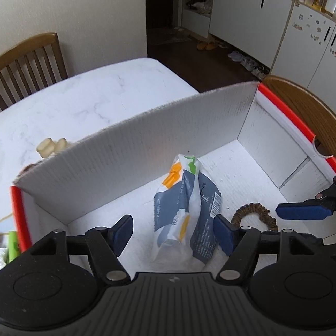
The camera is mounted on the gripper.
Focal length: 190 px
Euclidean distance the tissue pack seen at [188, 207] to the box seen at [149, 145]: 73 mm
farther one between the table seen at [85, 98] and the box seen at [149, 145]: the table
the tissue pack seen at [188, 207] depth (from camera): 168 mm
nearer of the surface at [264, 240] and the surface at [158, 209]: the surface at [264, 240]
